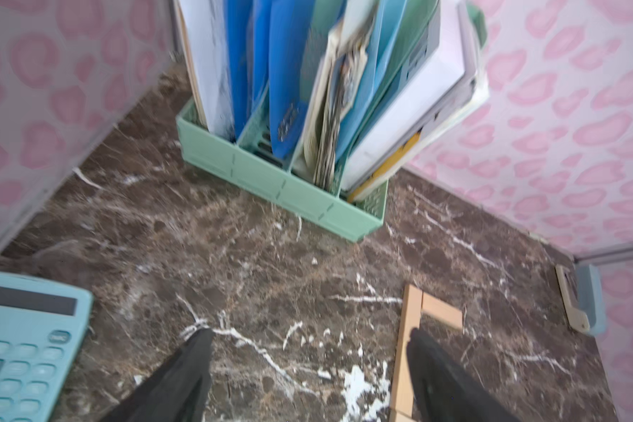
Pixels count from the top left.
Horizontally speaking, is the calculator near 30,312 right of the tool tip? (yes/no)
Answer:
No.
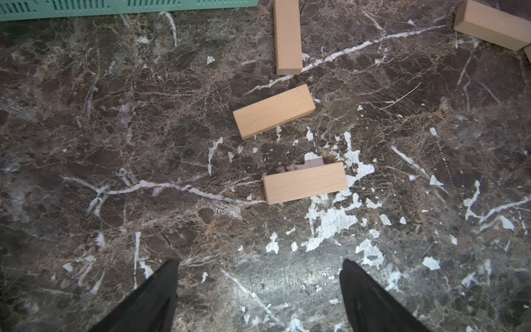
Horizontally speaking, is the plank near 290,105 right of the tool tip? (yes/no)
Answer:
Yes.
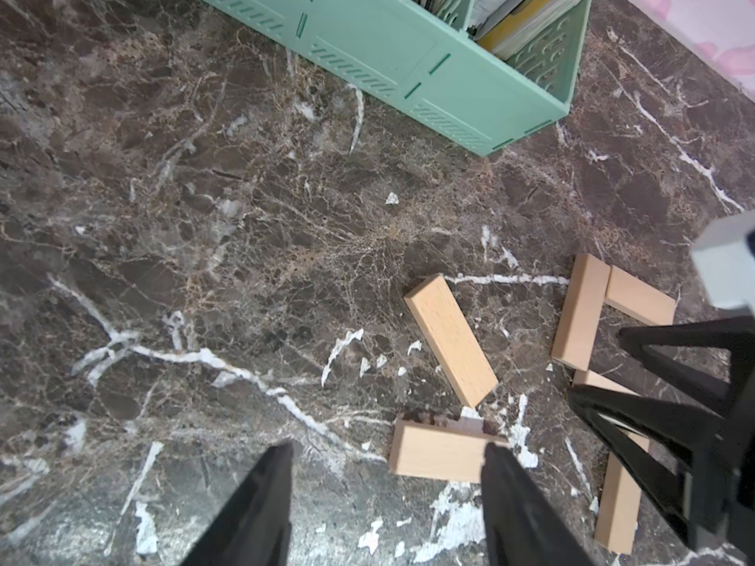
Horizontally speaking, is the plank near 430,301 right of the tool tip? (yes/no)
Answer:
Yes.
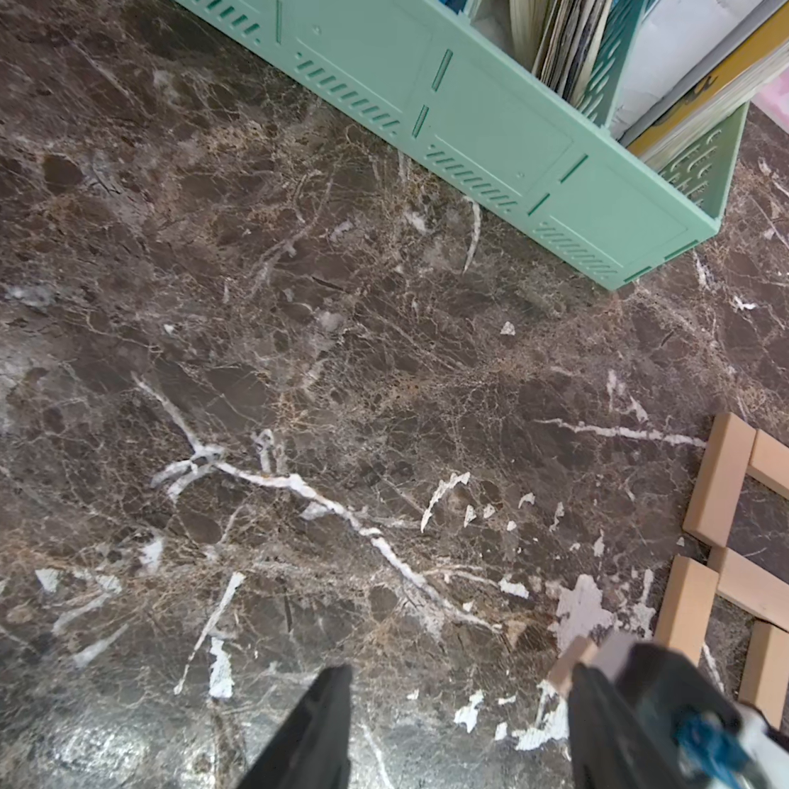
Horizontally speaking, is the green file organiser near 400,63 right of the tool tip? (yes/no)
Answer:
No.
